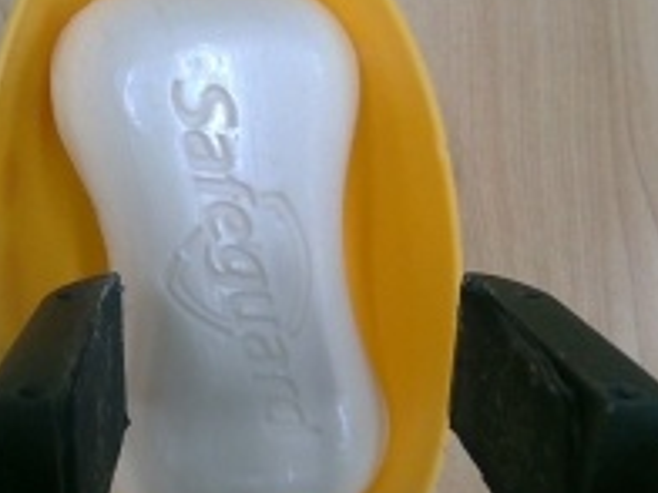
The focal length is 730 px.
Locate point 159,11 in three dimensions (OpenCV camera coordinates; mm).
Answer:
(-27, -38, 117)

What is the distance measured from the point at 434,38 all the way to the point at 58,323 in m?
0.126

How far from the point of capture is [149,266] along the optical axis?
0.365 feet

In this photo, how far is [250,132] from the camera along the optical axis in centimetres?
11.2

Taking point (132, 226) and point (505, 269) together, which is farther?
point (505, 269)

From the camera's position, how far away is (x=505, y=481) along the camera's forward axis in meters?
0.089

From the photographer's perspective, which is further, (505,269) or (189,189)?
(505,269)

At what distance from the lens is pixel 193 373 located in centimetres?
11.0

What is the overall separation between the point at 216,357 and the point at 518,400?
46mm

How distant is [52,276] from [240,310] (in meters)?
0.045

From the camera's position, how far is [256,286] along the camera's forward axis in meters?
0.112

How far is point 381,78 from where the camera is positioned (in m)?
0.158

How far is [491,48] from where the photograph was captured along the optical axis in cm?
18.4

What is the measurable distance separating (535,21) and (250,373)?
123 mm

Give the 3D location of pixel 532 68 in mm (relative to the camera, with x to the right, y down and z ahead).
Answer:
(48, -43, 188)

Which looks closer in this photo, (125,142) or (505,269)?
(125,142)

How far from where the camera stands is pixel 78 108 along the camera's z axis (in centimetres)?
11.5

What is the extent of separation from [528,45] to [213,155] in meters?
0.107

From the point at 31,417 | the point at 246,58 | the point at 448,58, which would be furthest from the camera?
the point at 448,58

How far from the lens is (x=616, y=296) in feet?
0.644

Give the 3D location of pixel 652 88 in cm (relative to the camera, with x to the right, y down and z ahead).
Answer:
(8.0, -3.9, 19.8)

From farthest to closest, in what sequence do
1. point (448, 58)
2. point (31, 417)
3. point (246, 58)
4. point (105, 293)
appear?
point (448, 58) → point (246, 58) → point (105, 293) → point (31, 417)
